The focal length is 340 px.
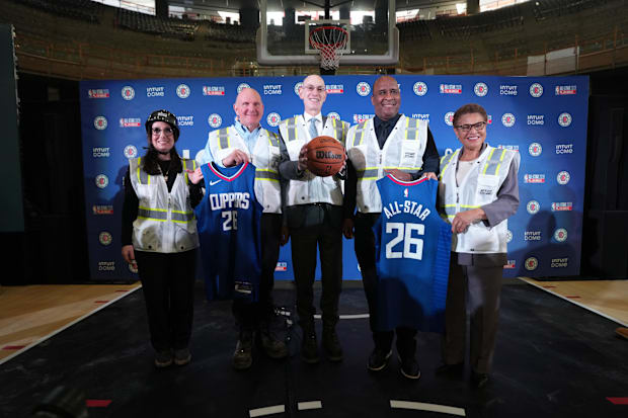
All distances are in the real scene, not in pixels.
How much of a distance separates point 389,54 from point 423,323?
445 centimetres

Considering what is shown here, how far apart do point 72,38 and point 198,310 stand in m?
15.3

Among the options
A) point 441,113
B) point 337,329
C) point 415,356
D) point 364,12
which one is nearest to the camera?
point 415,356

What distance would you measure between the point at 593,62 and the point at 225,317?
14358mm

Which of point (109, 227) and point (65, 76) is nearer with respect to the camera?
point (109, 227)

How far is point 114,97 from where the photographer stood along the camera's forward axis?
4.57m

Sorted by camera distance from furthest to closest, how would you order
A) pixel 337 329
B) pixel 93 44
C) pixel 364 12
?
1. pixel 93 44
2. pixel 364 12
3. pixel 337 329

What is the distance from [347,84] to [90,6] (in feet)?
51.5

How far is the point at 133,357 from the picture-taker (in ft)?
8.81

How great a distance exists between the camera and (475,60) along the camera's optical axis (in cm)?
1528

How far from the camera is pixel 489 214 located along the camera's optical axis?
2021 millimetres

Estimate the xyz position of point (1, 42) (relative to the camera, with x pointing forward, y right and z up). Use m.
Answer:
(3.00, -2.72, 1.45)

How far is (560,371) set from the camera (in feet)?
7.98

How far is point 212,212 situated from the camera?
2381mm

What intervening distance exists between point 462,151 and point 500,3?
18524mm

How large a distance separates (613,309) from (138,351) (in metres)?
4.67

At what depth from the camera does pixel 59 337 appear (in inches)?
120

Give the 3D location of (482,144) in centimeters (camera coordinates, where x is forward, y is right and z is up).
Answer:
(218, 106, 41)

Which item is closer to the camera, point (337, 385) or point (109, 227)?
point (337, 385)

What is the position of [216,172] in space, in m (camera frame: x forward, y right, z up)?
(2.37, -0.67, 0.25)

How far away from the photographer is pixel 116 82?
15.0 feet

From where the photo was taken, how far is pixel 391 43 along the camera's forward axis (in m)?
5.37

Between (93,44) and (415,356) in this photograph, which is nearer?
(415,356)
